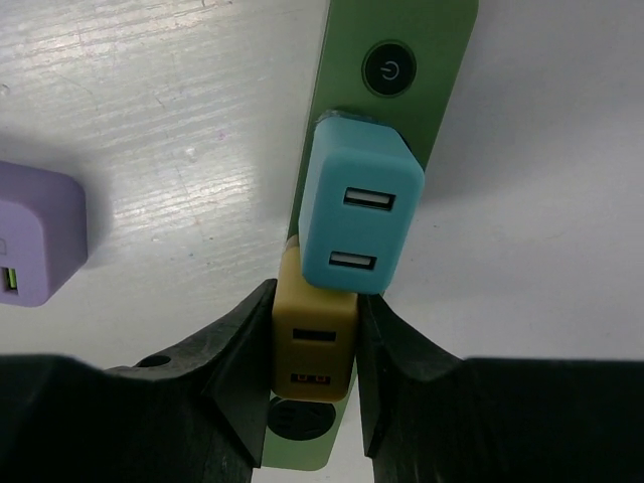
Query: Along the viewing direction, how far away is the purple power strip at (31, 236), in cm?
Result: 14.0 cm
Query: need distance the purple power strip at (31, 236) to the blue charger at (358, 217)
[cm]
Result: 12.1 cm
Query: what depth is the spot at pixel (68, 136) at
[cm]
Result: 14.9 cm
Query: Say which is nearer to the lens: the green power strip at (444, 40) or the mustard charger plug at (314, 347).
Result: The mustard charger plug
